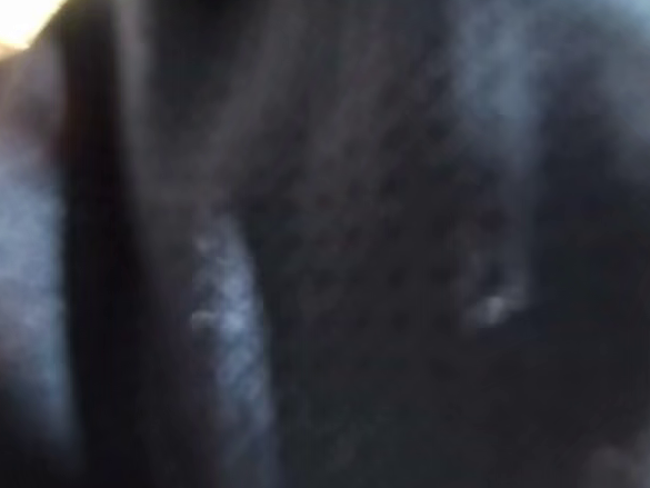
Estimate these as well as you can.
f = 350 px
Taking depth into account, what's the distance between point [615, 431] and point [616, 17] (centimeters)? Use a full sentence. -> The distance separating point [615, 431] and point [616, 17] is roughly 7.5 centimetres.
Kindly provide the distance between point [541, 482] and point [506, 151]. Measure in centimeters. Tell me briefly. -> Straight-line distance, point [541, 482] to point [506, 151]: 6.2 centimetres.
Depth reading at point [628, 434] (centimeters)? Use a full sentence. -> Point [628, 434] is at a depth of 6.0 centimetres.
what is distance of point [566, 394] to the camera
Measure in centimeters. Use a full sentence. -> Measured from the camera, point [566, 394] is 6.0 centimetres away.
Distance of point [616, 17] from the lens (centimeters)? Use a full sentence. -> Point [616, 17] is at a depth of 6.0 centimetres.
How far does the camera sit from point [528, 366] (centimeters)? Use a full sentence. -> From the viewpoint of this photo, point [528, 366] is 6.2 centimetres away.
